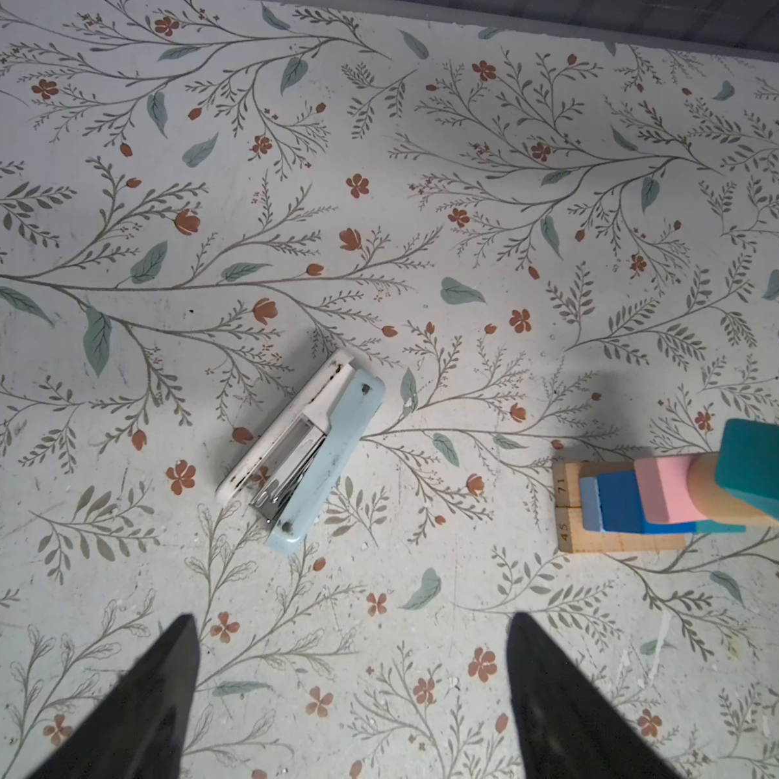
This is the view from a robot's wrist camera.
Q1. Is there more horizontal room between the tan cylinder located at (721, 507) and the right edge of the photo than between it and the left edge?
A1. no

Q2. Sliding the tan cylinder located at (721, 507) straight sideways in the image until it meets the stapler, which direction would it travel: left or right?
A2. left

